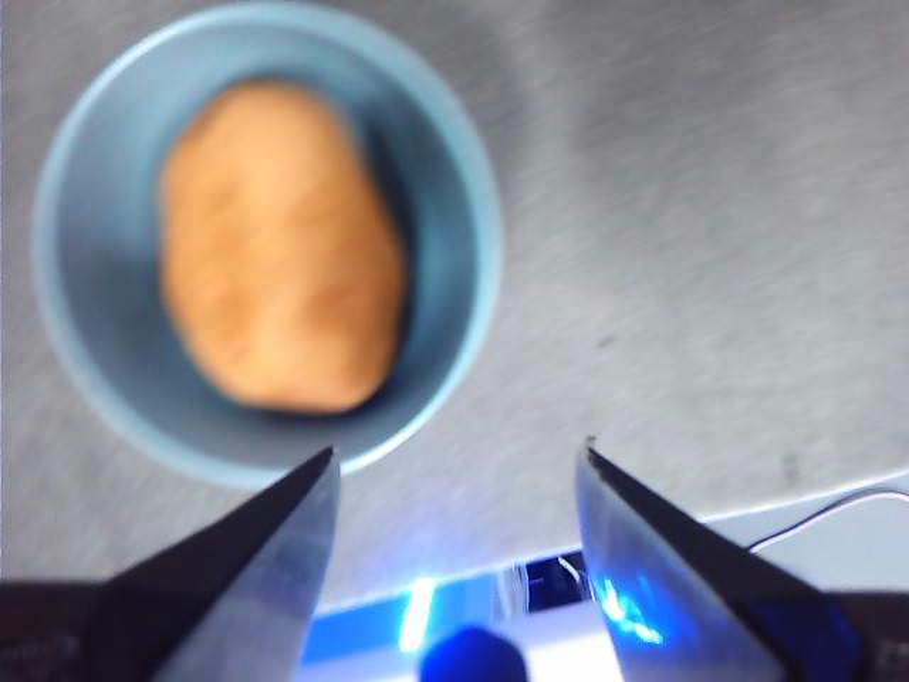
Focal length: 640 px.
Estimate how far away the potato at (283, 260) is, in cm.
18.2
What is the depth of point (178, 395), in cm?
19.3
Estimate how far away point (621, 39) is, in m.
0.207
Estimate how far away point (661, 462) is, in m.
0.229
